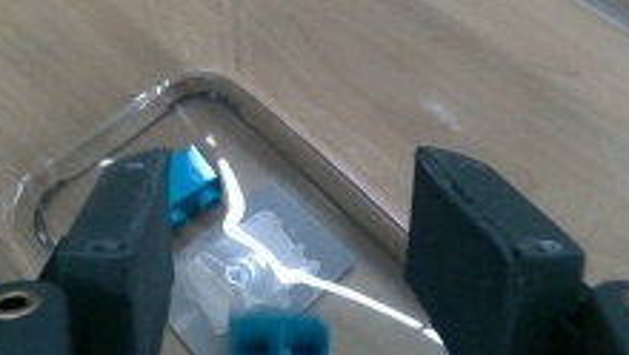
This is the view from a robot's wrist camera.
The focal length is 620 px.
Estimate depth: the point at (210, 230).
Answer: approx. 9.8 inches
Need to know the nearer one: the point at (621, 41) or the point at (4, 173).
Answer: the point at (621, 41)
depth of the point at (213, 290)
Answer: approx. 9.4 inches
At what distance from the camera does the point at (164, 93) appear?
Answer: approx. 11.2 inches
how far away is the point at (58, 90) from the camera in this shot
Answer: approx. 9.9 inches
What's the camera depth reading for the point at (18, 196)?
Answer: approx. 10.3 inches
